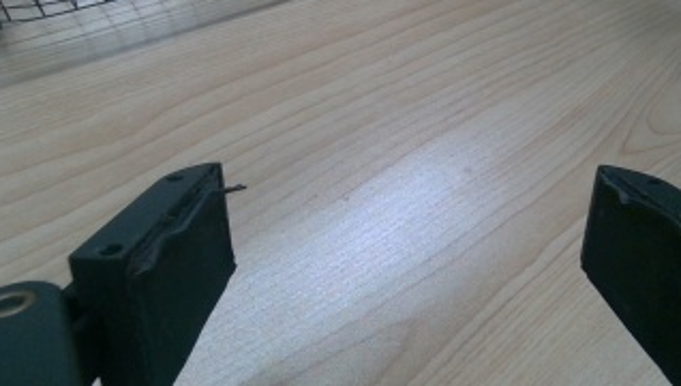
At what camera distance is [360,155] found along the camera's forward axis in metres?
0.194

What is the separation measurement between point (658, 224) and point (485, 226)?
104 mm

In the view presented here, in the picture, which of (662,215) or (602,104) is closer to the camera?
(662,215)

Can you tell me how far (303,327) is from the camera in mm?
152

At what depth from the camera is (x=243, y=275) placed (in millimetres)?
160

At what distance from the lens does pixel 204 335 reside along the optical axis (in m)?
0.147

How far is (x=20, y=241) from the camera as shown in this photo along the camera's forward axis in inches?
6.29

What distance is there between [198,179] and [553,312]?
0.133 m

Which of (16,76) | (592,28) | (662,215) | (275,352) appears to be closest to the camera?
(662,215)

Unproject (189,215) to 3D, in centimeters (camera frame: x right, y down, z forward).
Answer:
(-2.7, 0.4, 8.7)

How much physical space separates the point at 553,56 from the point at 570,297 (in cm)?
14.4

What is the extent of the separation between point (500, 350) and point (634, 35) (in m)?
0.228

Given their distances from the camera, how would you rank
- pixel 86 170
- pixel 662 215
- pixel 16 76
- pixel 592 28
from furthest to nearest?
pixel 592 28 → pixel 16 76 → pixel 86 170 → pixel 662 215

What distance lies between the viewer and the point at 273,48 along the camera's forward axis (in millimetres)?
226

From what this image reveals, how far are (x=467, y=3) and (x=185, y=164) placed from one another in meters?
0.187

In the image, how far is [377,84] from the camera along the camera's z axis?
21.9 centimetres

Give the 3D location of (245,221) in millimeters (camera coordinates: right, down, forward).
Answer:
(-34, 11, 171)

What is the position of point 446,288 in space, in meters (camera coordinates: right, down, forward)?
(0.038, 0.034, 0.164)

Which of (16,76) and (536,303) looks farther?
(16,76)

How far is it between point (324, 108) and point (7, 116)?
0.402 feet

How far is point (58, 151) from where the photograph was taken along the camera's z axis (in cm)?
18.1

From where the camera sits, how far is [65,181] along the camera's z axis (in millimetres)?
174

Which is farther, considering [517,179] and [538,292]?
[517,179]
